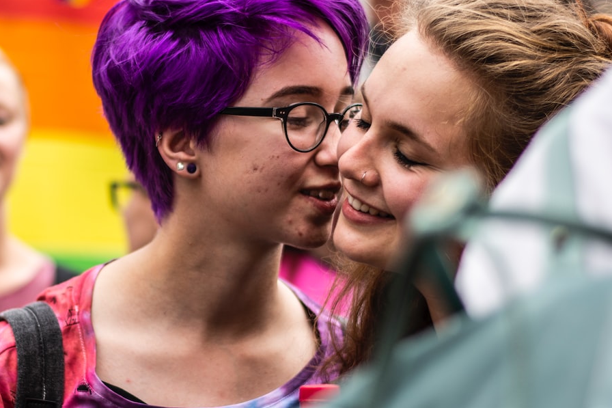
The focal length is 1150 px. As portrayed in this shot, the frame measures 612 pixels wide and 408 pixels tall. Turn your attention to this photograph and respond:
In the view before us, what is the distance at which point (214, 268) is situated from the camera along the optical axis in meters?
2.30

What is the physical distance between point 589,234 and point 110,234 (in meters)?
3.76

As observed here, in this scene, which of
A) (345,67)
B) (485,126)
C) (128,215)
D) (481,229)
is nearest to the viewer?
(481,229)

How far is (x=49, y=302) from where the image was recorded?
225cm

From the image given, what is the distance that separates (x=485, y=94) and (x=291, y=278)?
1582 mm

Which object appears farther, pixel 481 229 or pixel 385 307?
pixel 385 307

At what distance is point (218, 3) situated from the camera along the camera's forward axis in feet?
7.34

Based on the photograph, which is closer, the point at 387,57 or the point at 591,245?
the point at 591,245

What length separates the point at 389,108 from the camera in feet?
6.66

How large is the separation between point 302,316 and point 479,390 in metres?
1.43

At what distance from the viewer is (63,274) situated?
12.1ft

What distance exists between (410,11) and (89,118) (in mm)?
2626

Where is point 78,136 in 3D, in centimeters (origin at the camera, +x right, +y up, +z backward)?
(-94, 28, -468)

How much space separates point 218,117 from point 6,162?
5.75ft

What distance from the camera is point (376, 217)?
201 cm

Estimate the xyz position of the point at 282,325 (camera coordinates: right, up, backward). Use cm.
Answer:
(-5, -25, -240)

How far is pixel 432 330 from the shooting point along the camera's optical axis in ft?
7.01

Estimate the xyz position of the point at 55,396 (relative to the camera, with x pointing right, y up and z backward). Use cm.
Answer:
(-46, -35, -207)

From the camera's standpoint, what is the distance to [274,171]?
7.36ft

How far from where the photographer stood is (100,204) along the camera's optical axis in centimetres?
469

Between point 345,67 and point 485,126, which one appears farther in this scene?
point 345,67

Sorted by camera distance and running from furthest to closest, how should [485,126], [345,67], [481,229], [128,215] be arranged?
1. [128,215]
2. [345,67]
3. [485,126]
4. [481,229]

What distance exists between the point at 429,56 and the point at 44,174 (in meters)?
2.80
